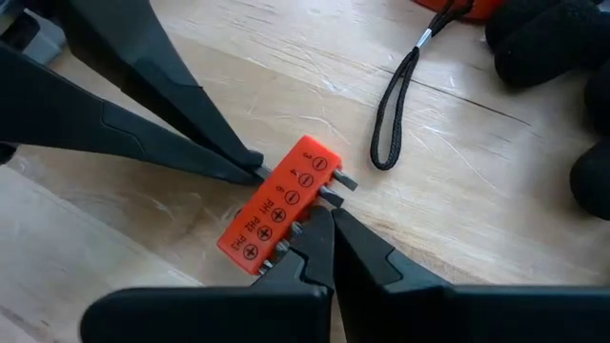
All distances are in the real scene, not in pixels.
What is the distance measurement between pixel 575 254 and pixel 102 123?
0.15m

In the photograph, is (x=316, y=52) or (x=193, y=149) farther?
(x=316, y=52)

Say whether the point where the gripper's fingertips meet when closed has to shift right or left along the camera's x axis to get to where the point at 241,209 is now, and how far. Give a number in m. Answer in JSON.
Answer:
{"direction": "left", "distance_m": 0.033}

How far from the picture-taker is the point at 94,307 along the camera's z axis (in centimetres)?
3.4

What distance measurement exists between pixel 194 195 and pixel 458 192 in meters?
0.10

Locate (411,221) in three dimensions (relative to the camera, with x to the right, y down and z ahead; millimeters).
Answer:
(38, 17, 109)

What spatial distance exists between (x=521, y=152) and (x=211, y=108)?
0.11 m

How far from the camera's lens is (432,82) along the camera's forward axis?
12.4 cm

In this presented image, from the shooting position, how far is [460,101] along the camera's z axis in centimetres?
12.0

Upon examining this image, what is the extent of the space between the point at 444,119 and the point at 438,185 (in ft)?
0.09

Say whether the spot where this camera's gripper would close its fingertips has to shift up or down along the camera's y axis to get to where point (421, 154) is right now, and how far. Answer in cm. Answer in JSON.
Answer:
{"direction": "up", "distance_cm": 2.5}

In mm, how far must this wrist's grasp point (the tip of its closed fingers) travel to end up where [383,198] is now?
20

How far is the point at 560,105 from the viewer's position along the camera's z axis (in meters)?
0.12

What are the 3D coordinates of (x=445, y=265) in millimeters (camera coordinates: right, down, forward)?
(47, 31, 103)

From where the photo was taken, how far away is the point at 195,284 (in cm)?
11.1

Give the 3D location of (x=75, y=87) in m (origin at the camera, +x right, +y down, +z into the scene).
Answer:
(-0.054, -0.020, 0.071)

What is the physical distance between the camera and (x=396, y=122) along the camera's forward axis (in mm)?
118

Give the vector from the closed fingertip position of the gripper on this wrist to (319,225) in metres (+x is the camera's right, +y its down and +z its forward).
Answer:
(-0.006, -0.003, -0.020)

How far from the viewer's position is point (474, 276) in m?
0.10

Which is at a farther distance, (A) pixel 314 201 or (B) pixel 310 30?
(B) pixel 310 30

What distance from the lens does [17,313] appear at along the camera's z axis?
0.12 metres

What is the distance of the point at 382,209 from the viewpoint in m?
0.11

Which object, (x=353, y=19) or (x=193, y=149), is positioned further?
(x=353, y=19)

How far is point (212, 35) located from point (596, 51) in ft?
0.49

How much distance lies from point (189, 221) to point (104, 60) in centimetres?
6.1
